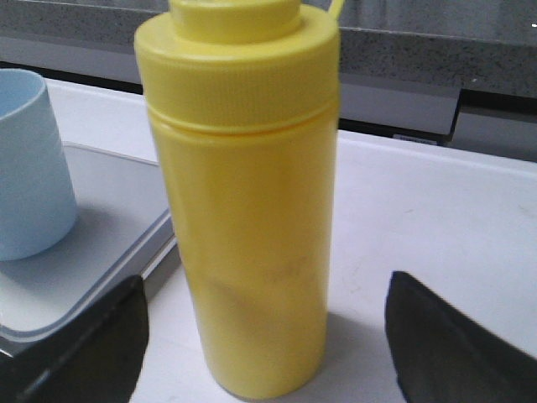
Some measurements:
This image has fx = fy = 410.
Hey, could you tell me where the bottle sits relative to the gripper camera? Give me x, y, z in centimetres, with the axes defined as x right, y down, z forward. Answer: -0.7, -3.0, 10.5
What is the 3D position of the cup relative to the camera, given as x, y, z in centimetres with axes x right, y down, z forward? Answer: -11.5, 0.7, 21.0
